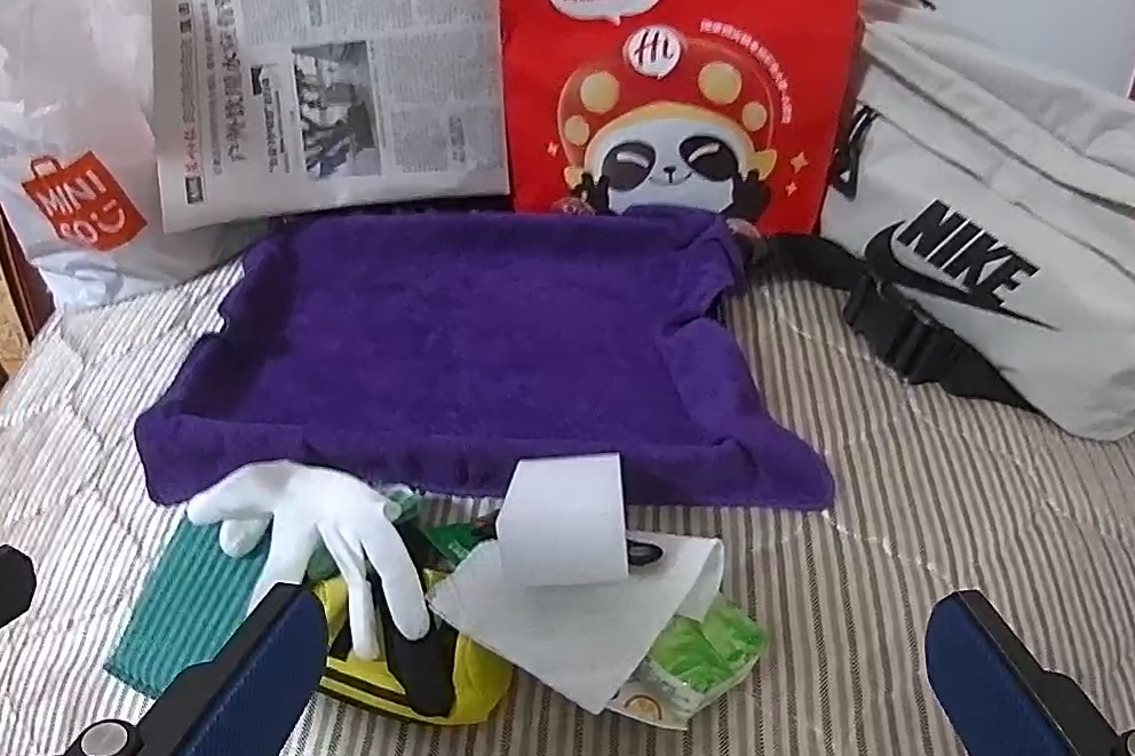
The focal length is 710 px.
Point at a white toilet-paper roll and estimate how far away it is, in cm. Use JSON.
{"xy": [563, 519], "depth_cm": 28.0}
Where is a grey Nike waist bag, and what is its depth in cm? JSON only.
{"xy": [1049, 251], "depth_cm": 35.8}
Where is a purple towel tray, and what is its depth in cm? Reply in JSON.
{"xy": [452, 343], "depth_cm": 44.3}
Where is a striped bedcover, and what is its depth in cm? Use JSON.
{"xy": [898, 526], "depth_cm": 35.5}
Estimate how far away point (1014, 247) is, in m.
0.372
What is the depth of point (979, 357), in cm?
41.5
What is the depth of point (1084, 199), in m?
0.347
